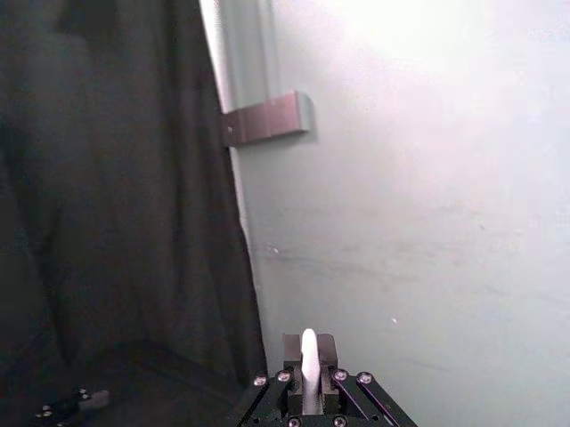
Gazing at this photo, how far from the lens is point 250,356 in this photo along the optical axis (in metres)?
1.010

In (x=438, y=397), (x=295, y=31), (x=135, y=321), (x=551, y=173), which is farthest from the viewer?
(x=135, y=321)

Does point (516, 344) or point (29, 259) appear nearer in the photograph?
point (516, 344)

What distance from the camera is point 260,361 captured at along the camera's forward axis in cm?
102.4

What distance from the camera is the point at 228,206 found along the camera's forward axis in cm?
97.4

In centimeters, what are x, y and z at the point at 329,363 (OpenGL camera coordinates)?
(1.9, -6.1, -14.3)

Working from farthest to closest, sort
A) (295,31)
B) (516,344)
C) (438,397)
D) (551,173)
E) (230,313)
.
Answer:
(230,313), (295,31), (438,397), (516,344), (551,173)

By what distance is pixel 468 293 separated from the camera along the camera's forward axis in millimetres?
662

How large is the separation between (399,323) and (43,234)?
0.812 meters

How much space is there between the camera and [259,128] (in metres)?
0.872

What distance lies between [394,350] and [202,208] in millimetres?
597

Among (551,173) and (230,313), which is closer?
(551,173)

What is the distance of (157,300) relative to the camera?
942 mm

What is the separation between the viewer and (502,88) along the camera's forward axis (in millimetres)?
573

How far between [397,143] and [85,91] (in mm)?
711

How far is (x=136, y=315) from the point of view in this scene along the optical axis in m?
0.924

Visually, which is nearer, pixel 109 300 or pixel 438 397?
pixel 438 397

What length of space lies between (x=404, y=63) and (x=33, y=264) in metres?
0.880

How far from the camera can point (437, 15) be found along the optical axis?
2.013 ft

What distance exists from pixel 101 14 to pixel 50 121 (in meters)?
0.286

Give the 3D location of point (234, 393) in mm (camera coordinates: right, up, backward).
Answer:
(-90, -327, -633)

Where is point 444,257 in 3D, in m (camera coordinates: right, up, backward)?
(0.312, -0.085, -0.679)

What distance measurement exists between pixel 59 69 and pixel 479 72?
2.813ft
